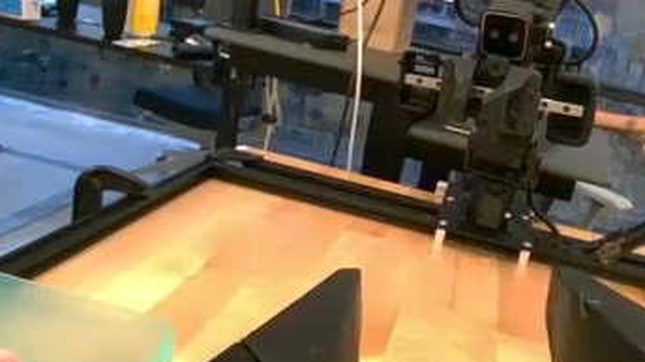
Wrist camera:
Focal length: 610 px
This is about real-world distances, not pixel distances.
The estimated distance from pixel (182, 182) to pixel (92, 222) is 163 mm.
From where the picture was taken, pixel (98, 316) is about 384 mm away.
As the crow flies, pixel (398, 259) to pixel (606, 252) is 274 mm.
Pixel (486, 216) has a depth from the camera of 744 mm.
